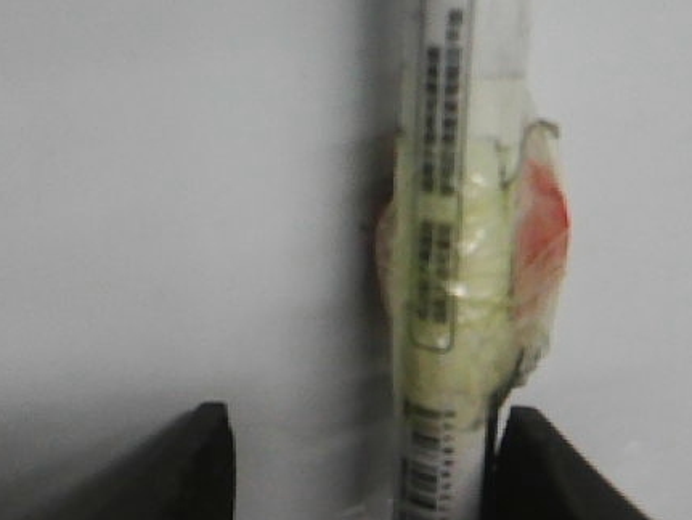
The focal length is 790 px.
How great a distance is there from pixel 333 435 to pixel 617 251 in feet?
0.18

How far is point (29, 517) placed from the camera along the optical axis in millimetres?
124

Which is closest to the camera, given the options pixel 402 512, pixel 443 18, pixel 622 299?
pixel 443 18

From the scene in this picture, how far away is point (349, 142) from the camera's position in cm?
11.2

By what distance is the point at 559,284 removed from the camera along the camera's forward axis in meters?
0.11

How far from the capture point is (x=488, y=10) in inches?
3.39

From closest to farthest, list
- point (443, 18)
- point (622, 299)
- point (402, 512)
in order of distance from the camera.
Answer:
1. point (443, 18)
2. point (402, 512)
3. point (622, 299)

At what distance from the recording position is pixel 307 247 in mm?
117

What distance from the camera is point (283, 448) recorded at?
129mm

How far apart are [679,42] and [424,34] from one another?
5.0cm

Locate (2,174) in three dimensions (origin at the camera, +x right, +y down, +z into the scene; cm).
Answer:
(-4.5, -1.1, 10.5)

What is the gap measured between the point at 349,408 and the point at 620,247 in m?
0.05

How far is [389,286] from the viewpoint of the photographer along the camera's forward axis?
102 millimetres

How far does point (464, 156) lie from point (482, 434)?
37mm

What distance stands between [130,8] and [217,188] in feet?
0.09

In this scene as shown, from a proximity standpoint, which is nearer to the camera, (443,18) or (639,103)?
(443,18)

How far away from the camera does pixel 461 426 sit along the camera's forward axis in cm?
10.0

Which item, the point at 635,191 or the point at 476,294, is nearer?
the point at 476,294

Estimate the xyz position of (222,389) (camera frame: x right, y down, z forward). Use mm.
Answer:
(-19, 20, 123)

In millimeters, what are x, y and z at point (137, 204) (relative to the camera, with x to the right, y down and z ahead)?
(-29, -8, 110)

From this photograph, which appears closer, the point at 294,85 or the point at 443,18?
the point at 443,18

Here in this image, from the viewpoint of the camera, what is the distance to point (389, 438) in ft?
0.43
